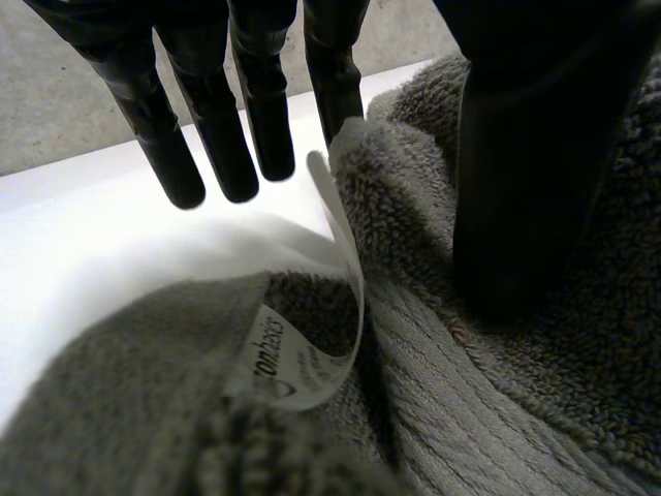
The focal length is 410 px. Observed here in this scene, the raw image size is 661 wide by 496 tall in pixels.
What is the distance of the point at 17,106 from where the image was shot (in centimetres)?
40.8

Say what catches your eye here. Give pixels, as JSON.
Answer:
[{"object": "white label", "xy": [311, 362]}]

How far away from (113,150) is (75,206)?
6.41 inches

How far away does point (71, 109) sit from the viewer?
438mm

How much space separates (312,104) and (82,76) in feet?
0.898

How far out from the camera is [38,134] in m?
0.426

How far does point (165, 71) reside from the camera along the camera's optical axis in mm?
486

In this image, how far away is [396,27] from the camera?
703 mm

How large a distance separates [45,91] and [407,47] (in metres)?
0.576

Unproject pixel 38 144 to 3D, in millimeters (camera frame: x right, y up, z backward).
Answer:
(-313, 115, -429)

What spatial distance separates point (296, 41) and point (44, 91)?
13.03 inches

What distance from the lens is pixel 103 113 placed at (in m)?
0.459

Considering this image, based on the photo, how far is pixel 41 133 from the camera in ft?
1.402

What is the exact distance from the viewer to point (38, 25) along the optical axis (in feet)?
1.313

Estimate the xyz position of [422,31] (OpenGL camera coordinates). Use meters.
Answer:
(0.170, 0.410, -0.750)
